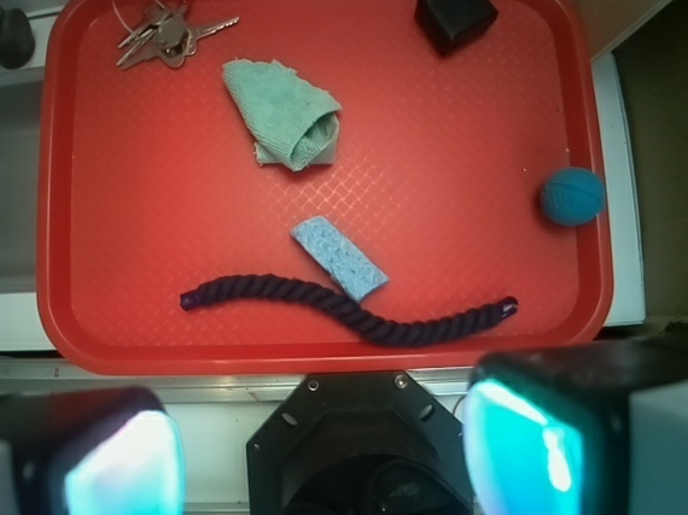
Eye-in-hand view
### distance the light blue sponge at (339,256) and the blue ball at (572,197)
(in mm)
178

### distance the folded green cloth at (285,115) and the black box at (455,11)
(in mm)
158

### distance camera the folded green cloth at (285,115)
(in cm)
29.2

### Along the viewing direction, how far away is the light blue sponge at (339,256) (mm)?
297

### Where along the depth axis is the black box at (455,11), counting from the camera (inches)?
11.8

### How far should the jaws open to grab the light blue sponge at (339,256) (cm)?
3.0

